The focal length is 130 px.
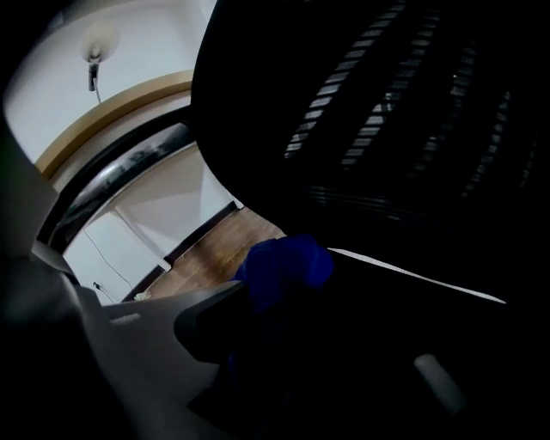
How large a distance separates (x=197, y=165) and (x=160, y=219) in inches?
22.23

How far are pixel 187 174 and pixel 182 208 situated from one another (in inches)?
11.70

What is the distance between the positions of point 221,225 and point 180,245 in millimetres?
432

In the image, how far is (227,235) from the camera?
108.6 cm

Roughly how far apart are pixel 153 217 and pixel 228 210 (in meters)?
0.71

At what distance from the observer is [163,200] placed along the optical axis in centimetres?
88.4

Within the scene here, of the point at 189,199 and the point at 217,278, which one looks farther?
the point at 189,199

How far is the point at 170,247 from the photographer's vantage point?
994 millimetres

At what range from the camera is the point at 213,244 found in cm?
104.0

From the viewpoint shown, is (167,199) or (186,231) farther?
(186,231)

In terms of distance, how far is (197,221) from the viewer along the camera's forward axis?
3.737 ft

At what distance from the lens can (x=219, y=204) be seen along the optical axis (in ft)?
4.13

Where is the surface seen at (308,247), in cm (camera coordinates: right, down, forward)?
(3.3, 2.7, 11.5)

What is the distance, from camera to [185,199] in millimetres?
1015

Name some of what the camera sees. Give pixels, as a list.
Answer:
- bunched blue cloth (283, 268)
- dark seat (413, 344)

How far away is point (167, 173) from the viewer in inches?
33.35

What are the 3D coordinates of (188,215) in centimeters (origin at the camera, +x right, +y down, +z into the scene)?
(-77.2, -2.7, 106.7)

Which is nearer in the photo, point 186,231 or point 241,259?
point 241,259
